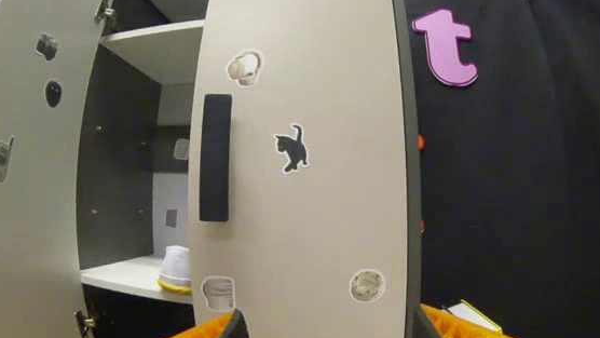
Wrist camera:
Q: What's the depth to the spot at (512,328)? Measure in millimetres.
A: 764 millimetres.
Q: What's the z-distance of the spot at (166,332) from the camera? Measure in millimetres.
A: 647 millimetres.
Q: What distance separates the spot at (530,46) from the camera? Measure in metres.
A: 0.902 metres.
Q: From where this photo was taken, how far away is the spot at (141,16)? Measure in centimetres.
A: 62.9 centimetres.
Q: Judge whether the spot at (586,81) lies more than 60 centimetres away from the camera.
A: Yes.
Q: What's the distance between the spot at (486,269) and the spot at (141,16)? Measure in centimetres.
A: 112.4 centimetres.
